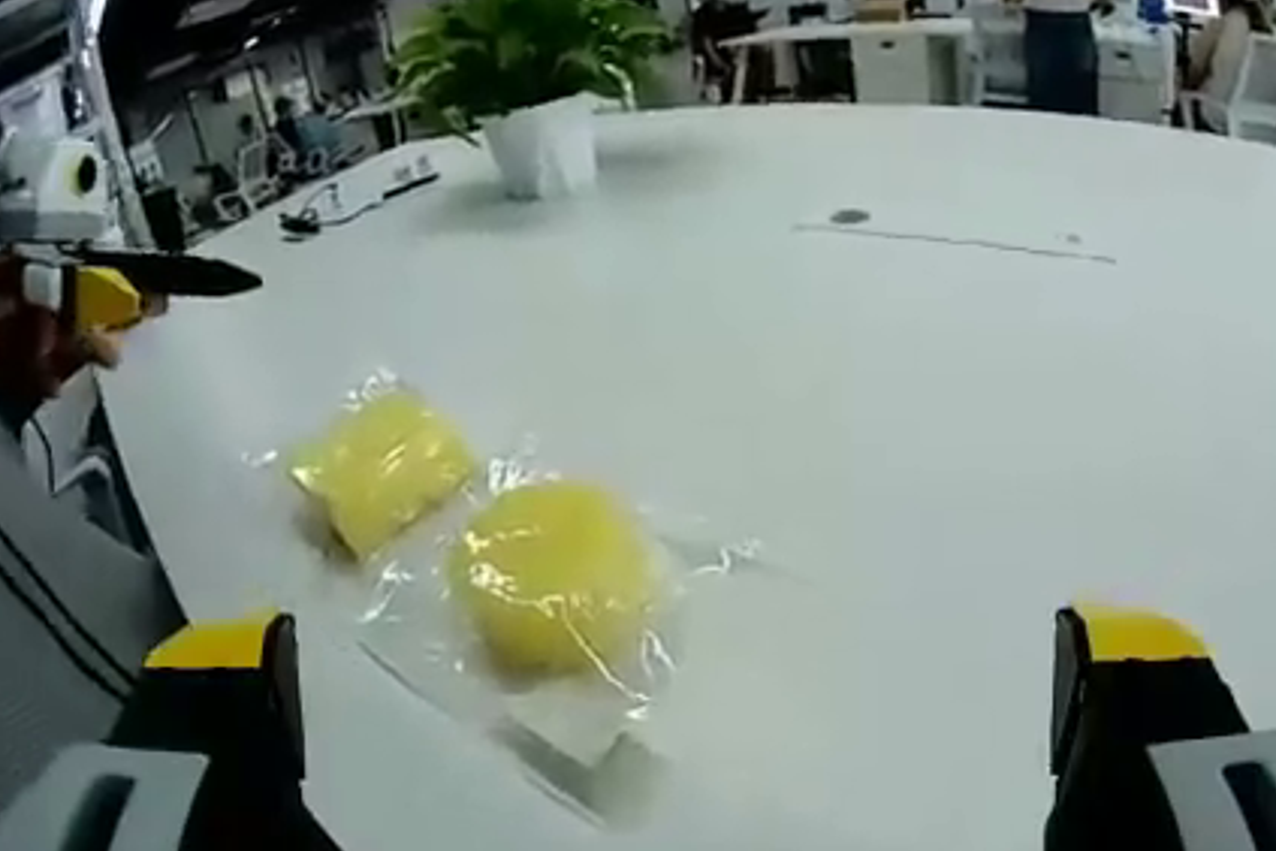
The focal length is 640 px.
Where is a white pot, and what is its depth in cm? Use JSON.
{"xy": [541, 143], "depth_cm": 80.0}
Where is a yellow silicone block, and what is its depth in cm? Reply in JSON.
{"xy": [547, 565], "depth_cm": 23.0}
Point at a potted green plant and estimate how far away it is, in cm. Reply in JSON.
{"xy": [514, 64], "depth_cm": 72.5}
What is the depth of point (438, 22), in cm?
71.9
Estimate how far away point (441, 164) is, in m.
1.298
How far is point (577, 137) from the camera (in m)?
0.829
